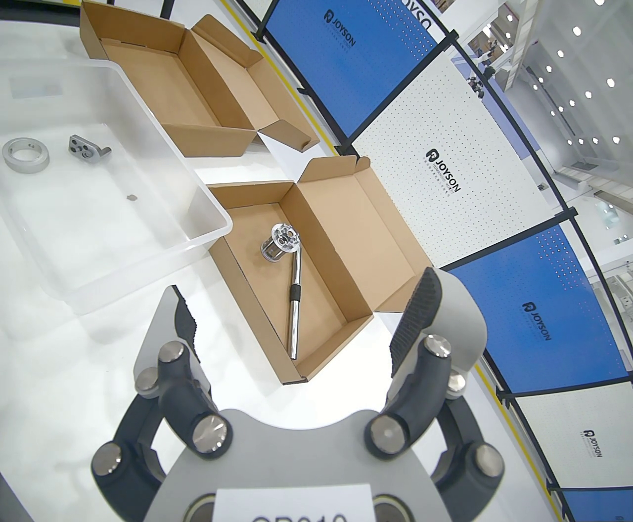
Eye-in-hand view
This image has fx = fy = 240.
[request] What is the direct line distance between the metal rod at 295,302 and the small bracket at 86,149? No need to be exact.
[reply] They're about 38 cm apart.
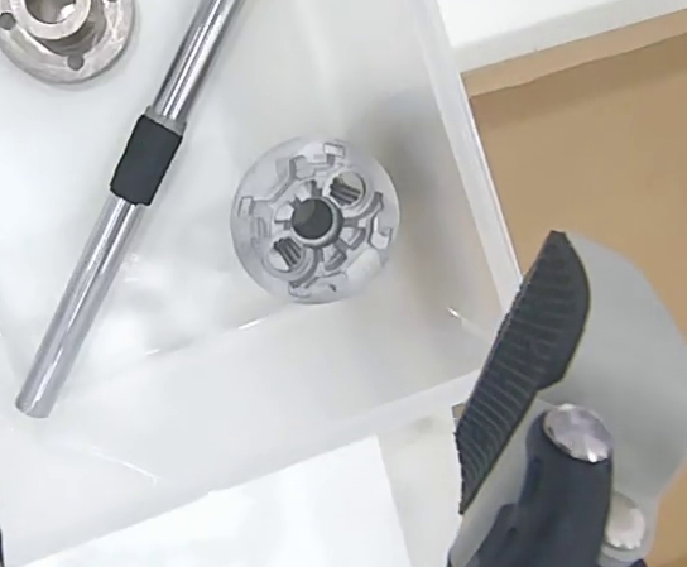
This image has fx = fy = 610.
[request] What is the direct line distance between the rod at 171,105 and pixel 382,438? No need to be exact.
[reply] They're about 19 cm apart.
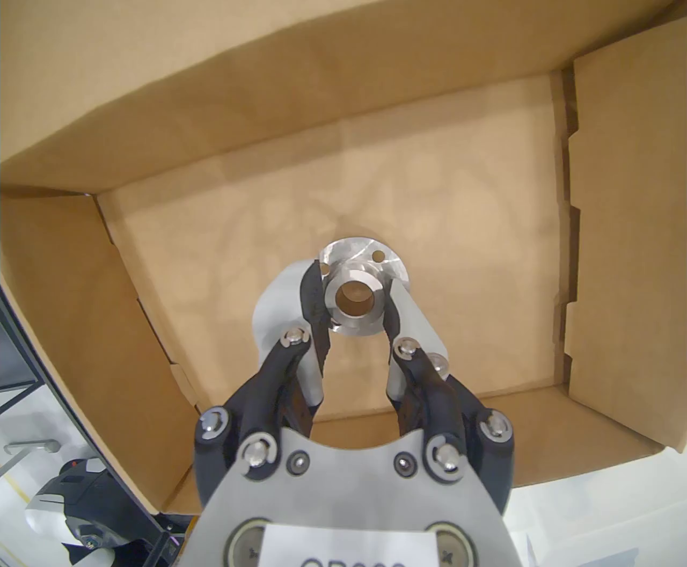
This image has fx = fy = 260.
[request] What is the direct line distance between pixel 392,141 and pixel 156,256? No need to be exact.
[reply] They're about 17 cm apart.
